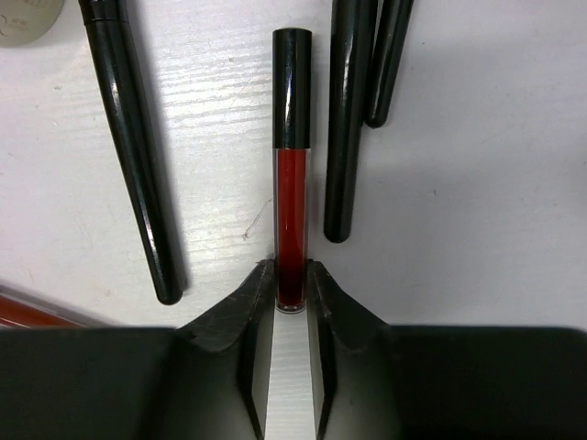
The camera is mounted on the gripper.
the black cap seen at (292,43) grasp width ... 0.013 m
gripper opening for the red tube seen at (290,160) ... 0.011 m
the black cap seen at (292,43) measured length ... 0.038 m
